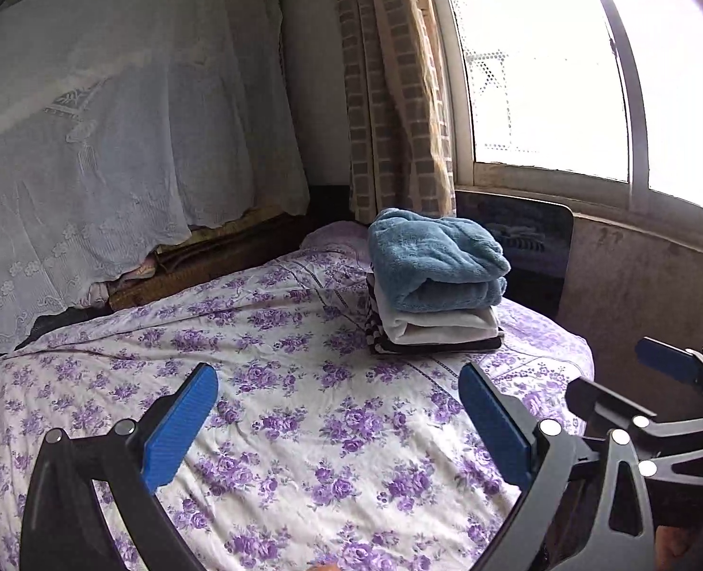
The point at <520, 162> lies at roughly 73 cm from the camera.
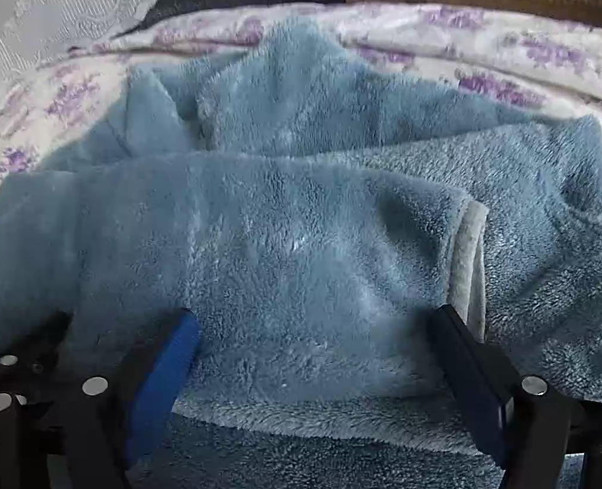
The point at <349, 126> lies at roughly 17 cm from the camera.
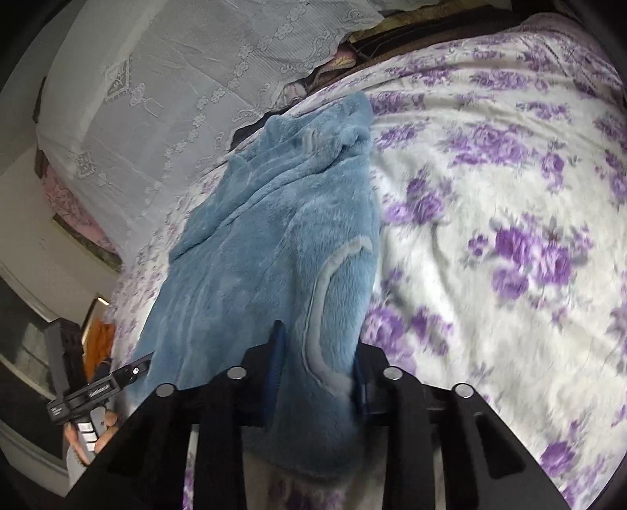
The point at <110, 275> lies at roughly 137 cm from the camera.
